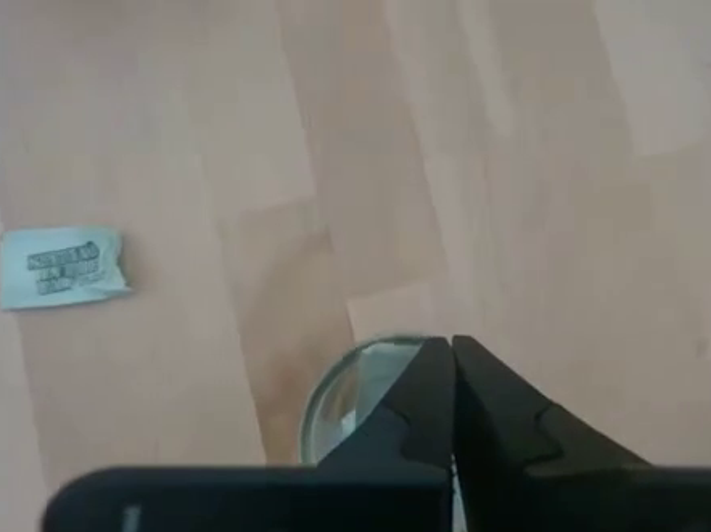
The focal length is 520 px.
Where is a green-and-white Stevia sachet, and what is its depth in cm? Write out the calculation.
Pixel: (60, 262)
Endpoints: (60, 228), (65, 304)
Size in pixels = sqrt((65 - 60)^2 + (304 - 228)^2) = 76 px
Actual size: about 3.4 cm
Distance from the camera = focal length * actual size / size in pixels = 520 * 3.4 / 76 = 23.3 cm
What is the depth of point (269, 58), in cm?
23.7
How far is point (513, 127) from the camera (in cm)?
23.3
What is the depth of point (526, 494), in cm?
6.0
